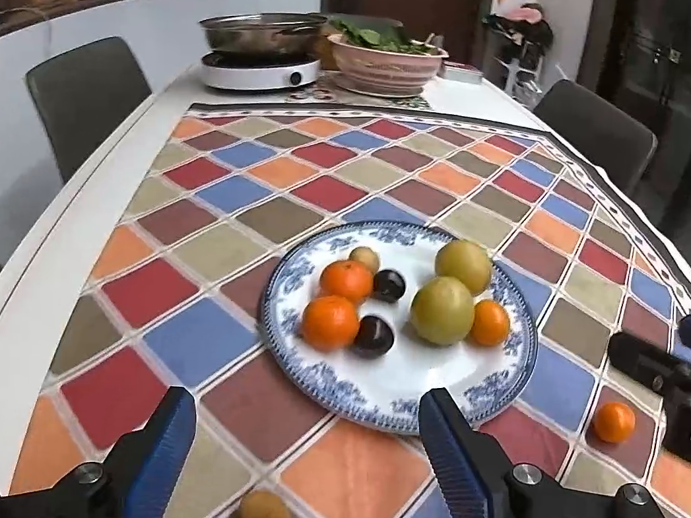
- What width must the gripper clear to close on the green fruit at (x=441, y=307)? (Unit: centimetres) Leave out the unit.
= 4.9
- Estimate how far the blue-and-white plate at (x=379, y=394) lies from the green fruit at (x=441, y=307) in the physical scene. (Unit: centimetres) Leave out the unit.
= 7.4
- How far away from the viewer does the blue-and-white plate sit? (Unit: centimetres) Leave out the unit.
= 25.3
